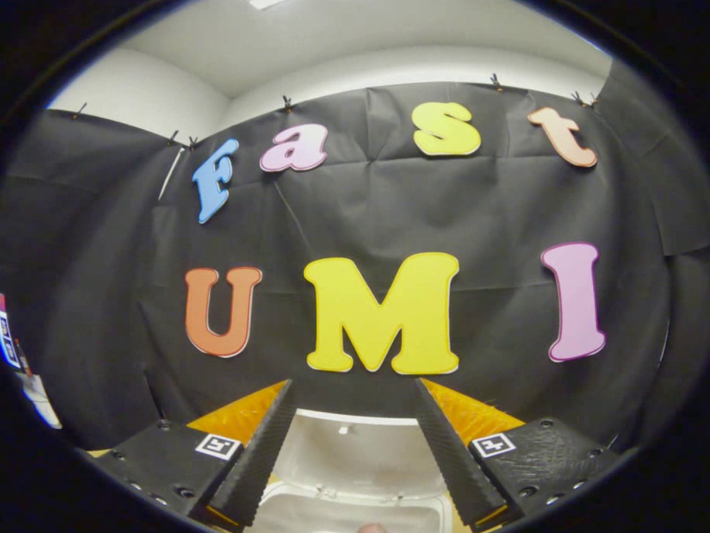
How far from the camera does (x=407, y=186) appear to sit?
584mm

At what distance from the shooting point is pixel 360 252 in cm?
57.0

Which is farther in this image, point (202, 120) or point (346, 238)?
point (202, 120)

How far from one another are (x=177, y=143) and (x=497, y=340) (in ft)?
5.245

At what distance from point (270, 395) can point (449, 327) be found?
453 mm

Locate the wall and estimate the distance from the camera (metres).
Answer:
(400,214), 0.572 metres

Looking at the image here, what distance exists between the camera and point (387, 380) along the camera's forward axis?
508mm

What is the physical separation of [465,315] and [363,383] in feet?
0.958

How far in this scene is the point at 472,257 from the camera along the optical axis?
505mm

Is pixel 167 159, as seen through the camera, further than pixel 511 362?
Yes

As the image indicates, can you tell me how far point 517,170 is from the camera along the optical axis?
0.493 meters

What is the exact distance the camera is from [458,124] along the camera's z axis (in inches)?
22.18

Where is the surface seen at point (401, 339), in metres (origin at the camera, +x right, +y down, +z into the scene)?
(0.102, 0.182, 0.518)

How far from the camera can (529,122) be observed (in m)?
0.473

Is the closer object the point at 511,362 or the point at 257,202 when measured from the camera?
the point at 511,362

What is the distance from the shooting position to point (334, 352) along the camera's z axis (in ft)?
1.788

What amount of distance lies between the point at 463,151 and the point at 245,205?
26.02 inches

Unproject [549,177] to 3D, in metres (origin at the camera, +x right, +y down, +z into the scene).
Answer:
(0.501, -0.269, 0.448)
